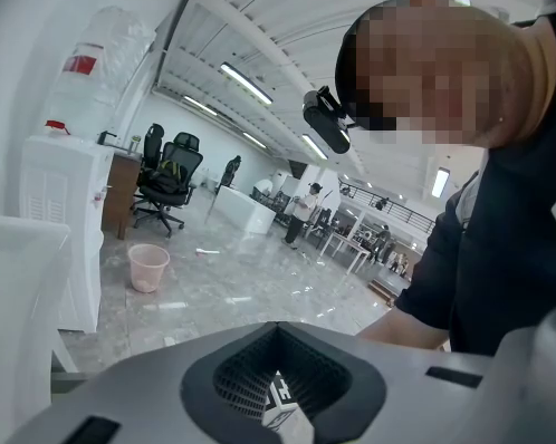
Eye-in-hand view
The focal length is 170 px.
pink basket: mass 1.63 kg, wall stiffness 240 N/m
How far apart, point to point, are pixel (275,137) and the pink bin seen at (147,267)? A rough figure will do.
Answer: around 6.2 meters
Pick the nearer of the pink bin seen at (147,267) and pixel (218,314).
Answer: the pink bin seen at (147,267)
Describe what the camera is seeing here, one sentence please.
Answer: A wide-angle view past a gripper's dark jaws shows a bright open office with a shiny tiled floor, a person in a dark shirt close by on the right, and furniture and other people further back.
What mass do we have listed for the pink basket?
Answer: The pink basket's mass is listed as 1.63 kg.
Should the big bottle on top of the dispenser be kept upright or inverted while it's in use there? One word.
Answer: Inverted
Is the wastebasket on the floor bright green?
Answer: No, it's pink.
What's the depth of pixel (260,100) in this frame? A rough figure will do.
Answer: around 3.9 meters
